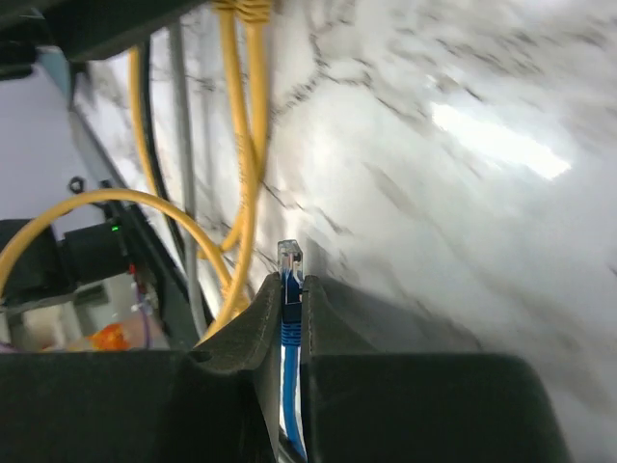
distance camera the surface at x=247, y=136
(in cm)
14.8 cm

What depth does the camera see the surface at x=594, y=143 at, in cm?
6.6 cm

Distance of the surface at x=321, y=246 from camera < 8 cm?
No

